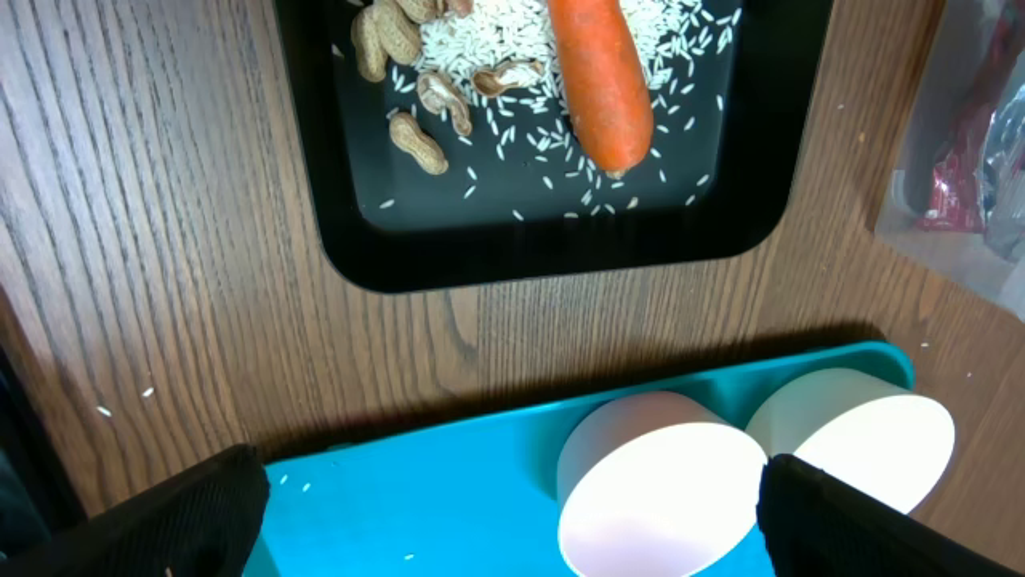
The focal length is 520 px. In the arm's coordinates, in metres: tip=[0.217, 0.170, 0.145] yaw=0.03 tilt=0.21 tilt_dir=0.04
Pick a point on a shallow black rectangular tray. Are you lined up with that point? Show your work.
Shallow black rectangular tray: at (450, 242)
Spot straight below the gripper: (440, 219)
Offset right in the image ≈ 0.004 m
Offset up in the image ≈ -0.009 m
Image right, in the arm's axes = (cos(yaw), sin(yaw)) = (cos(0.03), sin(0.03)) = (1.000, 0.030)
Image up, in the arm's axes = (-sin(yaw), cos(yaw)) = (-0.030, 1.000)
Move = offset right · image right + offset up · image up = 0.004 · (1.000, 0.030) + (-0.009) · (-0.030, 1.000) = (0.004, -0.009) m
Target = tip + move = (0.217, 0.170) + (0.004, -0.009) = (0.221, 0.161) m
Distance to move = √(0.004² + (-0.009)²) = 0.010 m
Lined up (within 0.02 m)? 0.010 < 0.02, so yes
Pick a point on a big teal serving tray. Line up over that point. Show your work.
Big teal serving tray: at (425, 502)
Spot straight below the gripper: (440, 219)
Offset right in the image ≈ -0.018 m
Offset up in the image ≈ -0.171 m
Image right, in the arm's axes = (cos(yaw), sin(yaw)) = (cos(0.03), sin(0.03)) = (1.000, 0.030)
Image up, in the arm's axes = (-sin(yaw), cos(yaw)) = (-0.030, 1.000)
Move = offset right · image right + offset up · image up = -0.018 · (1.000, 0.030) + (-0.171) · (-0.030, 1.000) = (-0.013, -0.172) m
Target = tip + move = (0.217, 0.170) + (-0.013, -0.172) = (0.204, -0.002) m
Distance to move = √((-0.013)² + (-0.172)²) = 0.172 m
Lined up before moving (within 0.02 m)? 0.172 ≥ 0.02, so no
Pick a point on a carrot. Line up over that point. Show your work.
Carrot: at (602, 74)
Spot straight below the gripper: (440, 219)
Offset right in the image ≈ 0.059 m
Offset up in the image ≈ 0.060 m
Image right, in the arm's axes = (cos(yaw), sin(yaw)) = (cos(0.03), sin(0.03)) = (1.000, 0.030)
Image up, in the arm's axes = (-sin(yaw), cos(yaw)) = (-0.030, 1.000)
Move = offset right · image right + offset up · image up = 0.059 · (1.000, 0.030) + 0.060 · (-0.030, 1.000) = (0.057, 0.062) m
Target = tip + move = (0.217, 0.170) + (0.057, 0.062) = (0.274, 0.232) m
Distance to move = √(0.057² + 0.062²) = 0.084 m
Lined up before moving (within 0.02 m)? 0.084 ≥ 0.02, so no
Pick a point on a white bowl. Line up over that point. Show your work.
White bowl: at (867, 430)
Spot straight below the gripper: (440, 219)
Offset right in the image ≈ 0.222 m
Offset up in the image ≈ -0.118 m
Image right, in the arm's axes = (cos(yaw), sin(yaw)) = (cos(0.03), sin(0.03)) = (1.000, 0.030)
Image up, in the arm's axes = (-sin(yaw), cos(yaw)) = (-0.030, 1.000)
Move = offset right · image right + offset up · image up = 0.222 · (1.000, 0.030) + (-0.118) · (-0.030, 1.000) = (0.226, -0.111) m
Target = tip + move = (0.217, 0.170) + (0.226, -0.111) = (0.443, 0.059) m
Distance to move = √(0.226² + (-0.111)²) = 0.252 m
Lined up before moving (within 0.02 m)? 0.252 ≥ 0.02, so no
